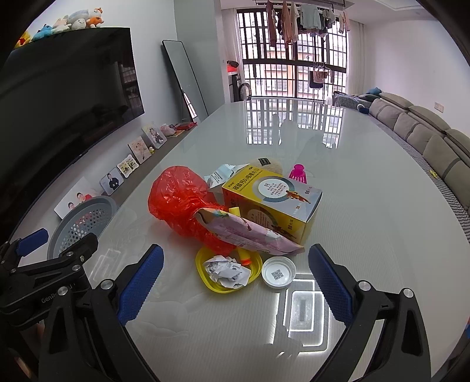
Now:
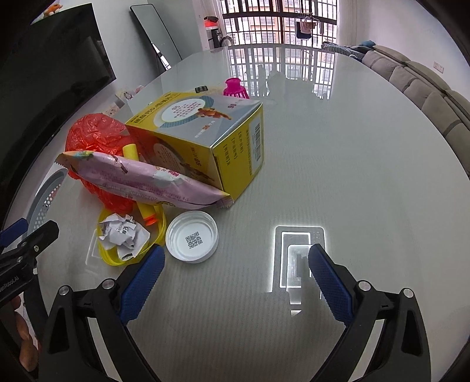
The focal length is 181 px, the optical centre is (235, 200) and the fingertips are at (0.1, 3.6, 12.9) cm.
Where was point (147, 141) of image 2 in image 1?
[245, 205]
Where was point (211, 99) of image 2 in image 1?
[291, 183]
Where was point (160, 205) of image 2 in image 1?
[256, 252]
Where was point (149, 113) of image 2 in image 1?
[244, 183]
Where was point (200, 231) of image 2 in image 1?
[280, 269]
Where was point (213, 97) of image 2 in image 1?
[290, 180]
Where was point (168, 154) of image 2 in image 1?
[263, 218]
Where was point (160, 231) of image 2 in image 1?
[256, 269]
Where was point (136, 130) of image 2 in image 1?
[235, 195]
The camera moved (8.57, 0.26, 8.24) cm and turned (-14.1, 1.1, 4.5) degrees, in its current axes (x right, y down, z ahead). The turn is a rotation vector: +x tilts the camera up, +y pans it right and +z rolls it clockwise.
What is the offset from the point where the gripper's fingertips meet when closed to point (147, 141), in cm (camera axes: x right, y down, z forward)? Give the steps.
Same point in image 1: (245, 205)
Lens distortion: too large to triangulate
Estimated depth ≈ 14.2 cm
Right of the camera ≈ -7.9 cm
Down from the camera ≈ -5.3 cm
From the fingertips = (right, down, depth) − fingertips = (-7.9, -5.3, 14.2) − (0.1, 3.6, 12.9) = (-8.0, -8.9, 1.3) cm
Between the fingers? no
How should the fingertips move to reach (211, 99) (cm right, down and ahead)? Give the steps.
Same point in image 1: (291, 183)
Lens distortion: large, but it has little effect on this depth
With the camera's turn undone = (291, 183) rotated by (14.1, -1.1, -4.5) degrees = (287, 132)
Shift in x = 287 − 211 = 76 px
Pixels from centre = 287 − 235 = 52 px
Depth = (focal length × move right − pixels from centre × move ahead) / shift = (181 × 8.57 − 52 × 8.24) / 76 = (1551.17 − 428.48) / 76 = 1122.69 / 76 = 14.8 cm
Right of the camera ≈ -2.2 cm
Down from the camera ≈ -9.4 cm
From the fingertips = (right, down, depth) − fingertips = (-2.2, -9.4, 14.8) − (0.1, 3.6, 12.9) = (-2.3, -13.0, 1.9) cm
Between the fingers? no
